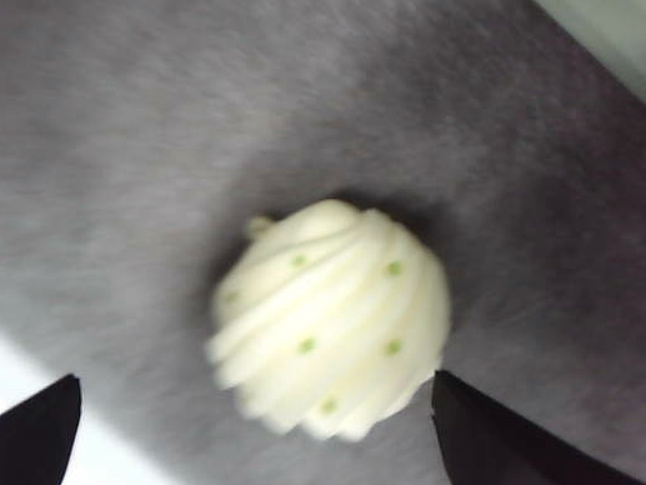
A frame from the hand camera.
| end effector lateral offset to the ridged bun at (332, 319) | Right 1.6cm |
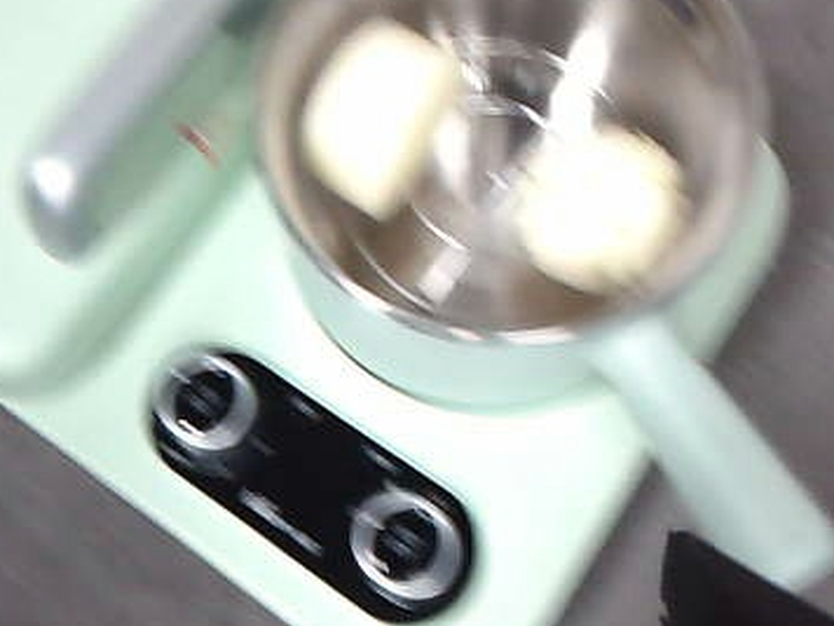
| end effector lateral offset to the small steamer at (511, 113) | Right 6.7cm |
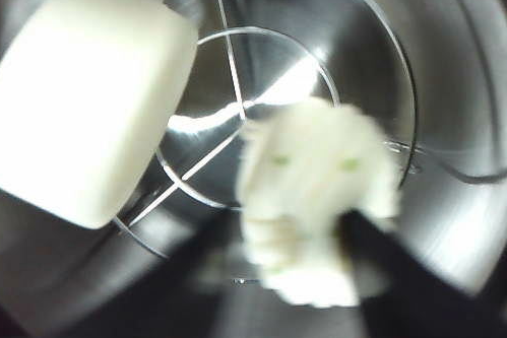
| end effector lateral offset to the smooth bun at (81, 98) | Left 4.5cm |
